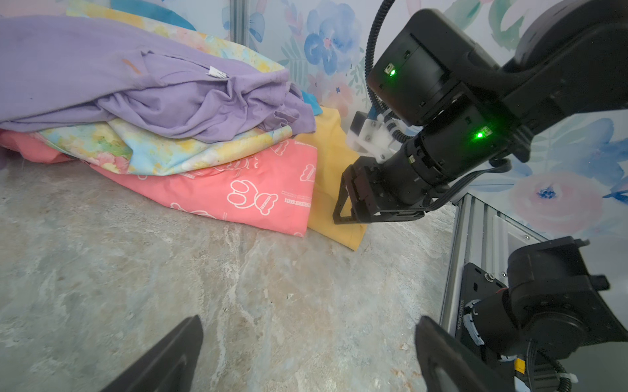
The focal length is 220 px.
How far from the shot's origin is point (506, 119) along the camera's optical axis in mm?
151

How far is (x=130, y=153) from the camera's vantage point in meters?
0.26

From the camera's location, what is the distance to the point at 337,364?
0.24m

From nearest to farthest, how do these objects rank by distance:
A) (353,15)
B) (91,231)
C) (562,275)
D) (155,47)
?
(562,275) < (91,231) < (155,47) < (353,15)

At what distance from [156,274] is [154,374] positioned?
0.23 metres

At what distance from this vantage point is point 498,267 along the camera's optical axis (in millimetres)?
405

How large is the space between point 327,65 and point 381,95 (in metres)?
0.45

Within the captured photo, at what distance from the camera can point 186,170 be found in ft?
0.93

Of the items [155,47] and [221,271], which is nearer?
[221,271]

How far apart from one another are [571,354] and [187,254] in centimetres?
41.3

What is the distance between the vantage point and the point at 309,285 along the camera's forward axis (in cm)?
29.2

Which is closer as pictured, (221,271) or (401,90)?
(401,90)

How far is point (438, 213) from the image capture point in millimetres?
462

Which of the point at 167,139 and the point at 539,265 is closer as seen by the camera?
the point at 539,265

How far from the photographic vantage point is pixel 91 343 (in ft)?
0.65

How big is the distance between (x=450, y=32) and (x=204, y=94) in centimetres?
30.2

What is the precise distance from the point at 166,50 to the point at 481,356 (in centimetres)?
59.1

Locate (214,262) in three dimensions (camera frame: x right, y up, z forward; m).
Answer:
(-0.126, -0.079, 0.277)

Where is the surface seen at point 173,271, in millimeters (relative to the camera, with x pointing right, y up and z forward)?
(-166, -84, 256)

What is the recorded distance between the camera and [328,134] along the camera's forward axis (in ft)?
1.50

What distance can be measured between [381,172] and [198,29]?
0.61 meters

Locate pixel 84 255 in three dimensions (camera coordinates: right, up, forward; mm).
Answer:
(-259, -63, 241)

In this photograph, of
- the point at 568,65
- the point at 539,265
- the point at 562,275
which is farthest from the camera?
the point at 539,265
